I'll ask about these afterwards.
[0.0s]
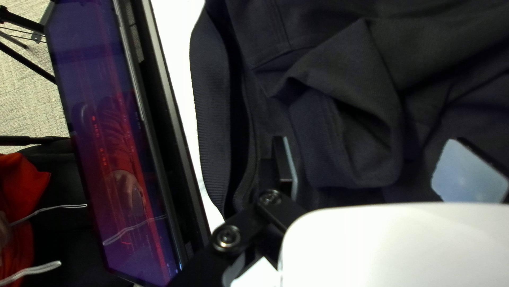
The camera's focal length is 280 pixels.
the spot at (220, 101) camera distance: 22.4 centimetres
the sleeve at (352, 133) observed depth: 17.6 centimetres
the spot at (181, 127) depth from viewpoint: 25.9 centimetres
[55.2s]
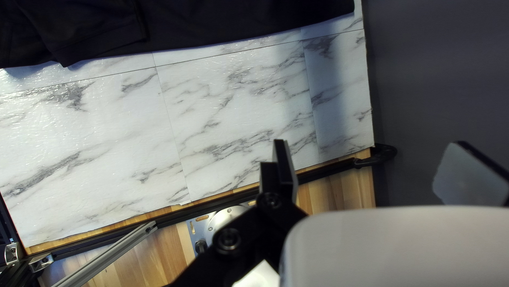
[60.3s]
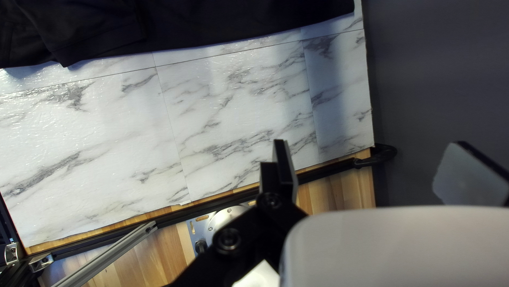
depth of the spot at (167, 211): 57.2 centimetres
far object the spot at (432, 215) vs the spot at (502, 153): the spot at (502, 153)
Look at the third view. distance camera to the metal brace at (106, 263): 45.0 centimetres
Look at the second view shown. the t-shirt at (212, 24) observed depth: 52.9 centimetres
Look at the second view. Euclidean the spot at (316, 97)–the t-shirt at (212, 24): 26.9 centimetres
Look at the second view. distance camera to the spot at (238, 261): 9.4 centimetres
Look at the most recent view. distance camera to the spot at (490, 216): 7.7 centimetres
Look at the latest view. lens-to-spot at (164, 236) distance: 58.4 centimetres
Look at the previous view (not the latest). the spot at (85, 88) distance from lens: 49.3 centimetres
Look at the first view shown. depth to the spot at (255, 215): 10.6 centimetres
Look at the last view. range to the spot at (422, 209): 8.0 centimetres
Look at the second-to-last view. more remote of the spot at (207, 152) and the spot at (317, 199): the spot at (317, 199)
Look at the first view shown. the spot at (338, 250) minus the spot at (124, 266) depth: -27.1 centimetres
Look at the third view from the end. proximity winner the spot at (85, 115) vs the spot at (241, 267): the spot at (241, 267)
